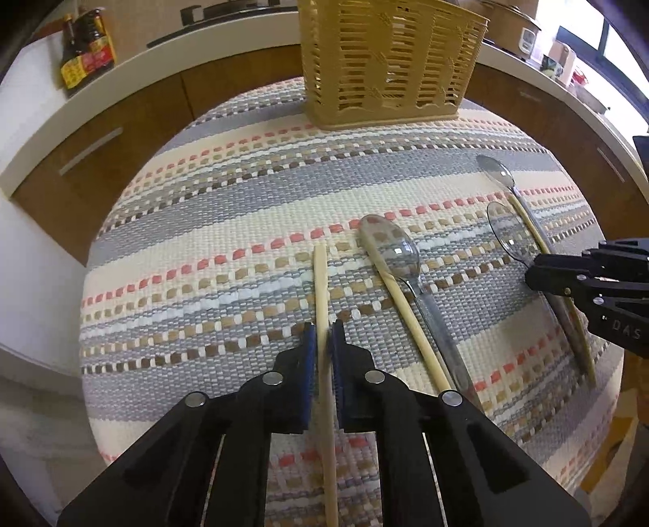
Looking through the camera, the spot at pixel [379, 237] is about 155 mm away.
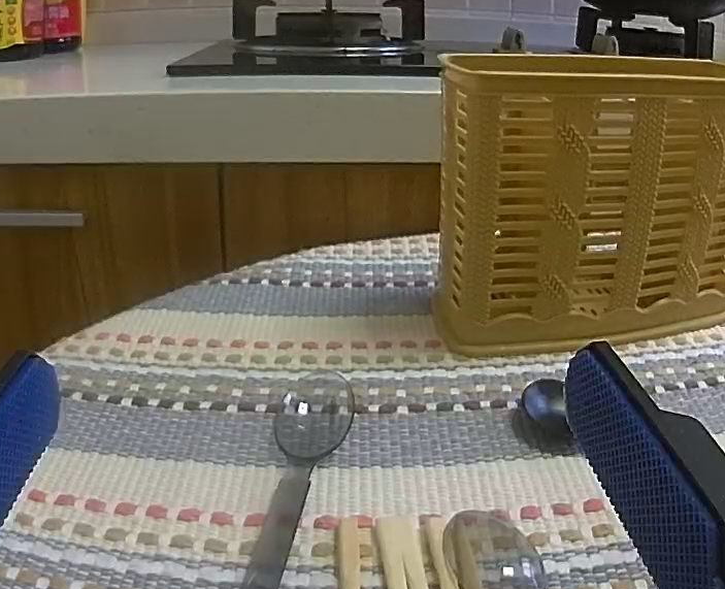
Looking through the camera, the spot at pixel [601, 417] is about 101 mm away.
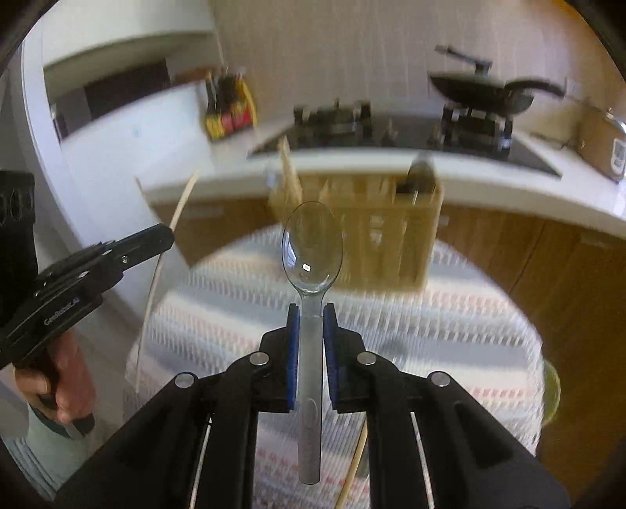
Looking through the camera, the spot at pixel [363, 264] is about 284 mm away.
